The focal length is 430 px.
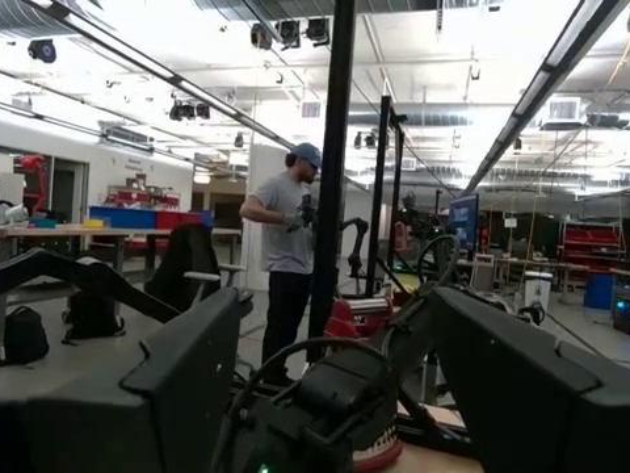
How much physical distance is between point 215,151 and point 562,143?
4.468m

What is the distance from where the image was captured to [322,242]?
0.797 metres

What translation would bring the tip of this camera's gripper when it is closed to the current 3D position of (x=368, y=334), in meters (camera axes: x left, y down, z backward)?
(-0.077, 0.137, -0.572)

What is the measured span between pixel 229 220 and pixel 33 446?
5.752 metres

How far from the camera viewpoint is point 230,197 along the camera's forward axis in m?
5.681

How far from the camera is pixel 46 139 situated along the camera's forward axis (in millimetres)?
5168

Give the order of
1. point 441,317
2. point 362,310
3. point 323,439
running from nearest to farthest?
1. point 441,317
2. point 323,439
3. point 362,310

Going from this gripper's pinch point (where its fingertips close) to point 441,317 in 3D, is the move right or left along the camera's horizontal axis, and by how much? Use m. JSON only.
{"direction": "right", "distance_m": 0.023}

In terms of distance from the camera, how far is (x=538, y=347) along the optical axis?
2.86 inches

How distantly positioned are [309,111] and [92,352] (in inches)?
146.86

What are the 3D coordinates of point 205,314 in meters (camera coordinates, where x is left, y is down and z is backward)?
(0.023, 0.016, -0.087)

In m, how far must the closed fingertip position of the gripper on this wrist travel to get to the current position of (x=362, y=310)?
0.587

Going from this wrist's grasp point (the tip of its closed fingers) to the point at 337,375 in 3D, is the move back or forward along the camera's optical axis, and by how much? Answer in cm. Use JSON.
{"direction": "forward", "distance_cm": 26.3}

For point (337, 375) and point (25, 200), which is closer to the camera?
point (337, 375)

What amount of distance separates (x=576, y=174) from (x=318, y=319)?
5.796 m

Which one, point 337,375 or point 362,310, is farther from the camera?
point 362,310

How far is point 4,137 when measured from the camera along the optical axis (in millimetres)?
4908

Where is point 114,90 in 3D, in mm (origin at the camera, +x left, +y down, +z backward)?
(2581, -1887, -5362)

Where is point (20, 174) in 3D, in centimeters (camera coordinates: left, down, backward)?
(234.3, -49.6, -327.6)

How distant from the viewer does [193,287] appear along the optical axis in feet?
9.840

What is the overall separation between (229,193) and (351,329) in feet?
17.132

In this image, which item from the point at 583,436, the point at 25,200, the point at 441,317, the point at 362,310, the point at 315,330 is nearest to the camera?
the point at 583,436

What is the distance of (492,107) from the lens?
5168 mm

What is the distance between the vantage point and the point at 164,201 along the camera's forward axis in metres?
5.654

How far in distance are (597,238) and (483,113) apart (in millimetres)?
2213

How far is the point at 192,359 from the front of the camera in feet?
0.233

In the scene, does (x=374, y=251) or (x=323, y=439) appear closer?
(x=323, y=439)
